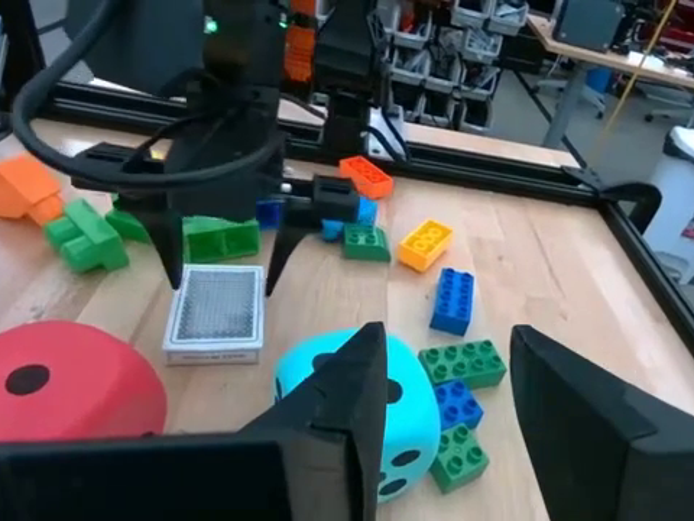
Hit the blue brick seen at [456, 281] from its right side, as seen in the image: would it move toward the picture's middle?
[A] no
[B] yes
[B]
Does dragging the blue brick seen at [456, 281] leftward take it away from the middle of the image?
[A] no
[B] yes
[A]
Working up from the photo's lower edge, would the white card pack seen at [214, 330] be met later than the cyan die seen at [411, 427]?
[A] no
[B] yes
[B]
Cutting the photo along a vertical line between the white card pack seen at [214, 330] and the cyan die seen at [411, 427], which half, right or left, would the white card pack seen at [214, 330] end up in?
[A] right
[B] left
[B]
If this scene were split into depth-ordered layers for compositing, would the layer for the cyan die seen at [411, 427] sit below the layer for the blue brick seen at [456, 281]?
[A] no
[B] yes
[A]
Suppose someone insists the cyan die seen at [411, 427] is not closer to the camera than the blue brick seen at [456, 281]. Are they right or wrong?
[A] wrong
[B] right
[A]
